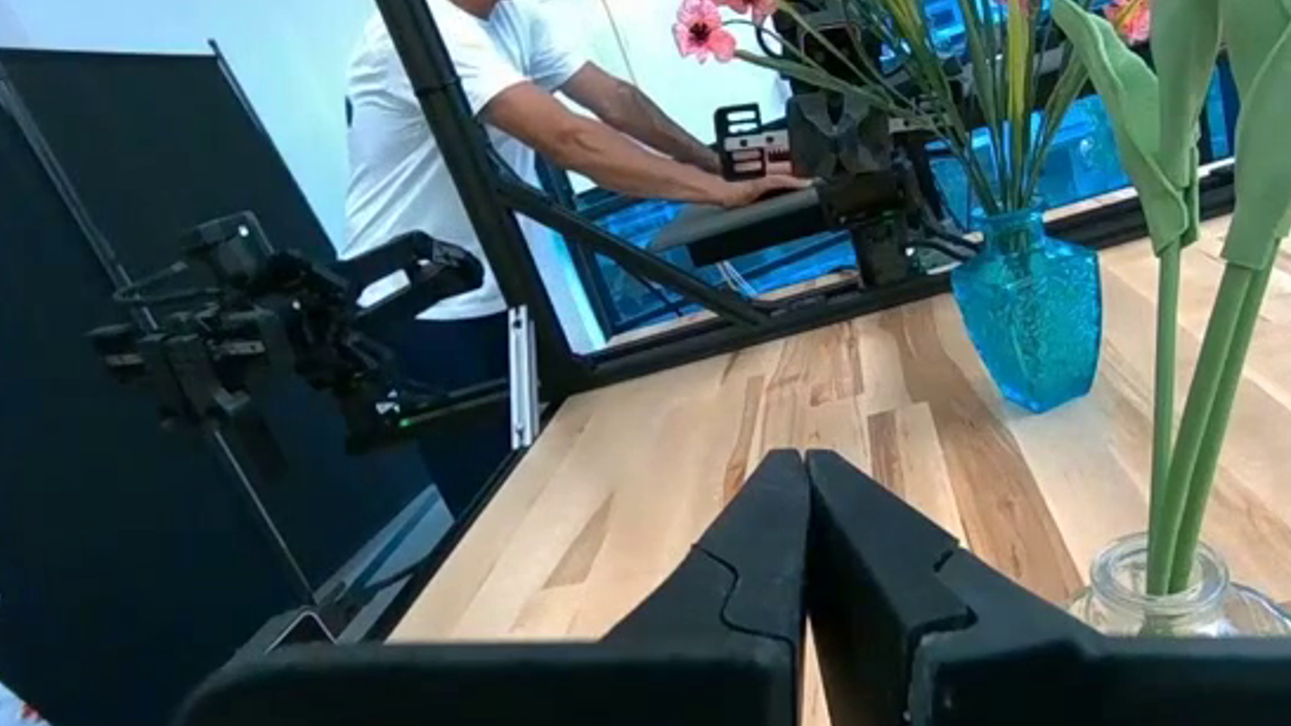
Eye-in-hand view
The blue vase near <1024, 287> is roughly 7.9 centimeters across.
The longest measurement of the blue vase near <1024, 287> is around 12.1 centimeters.
The depth at the green stem near <1235, 280> is 15.5 centimeters.
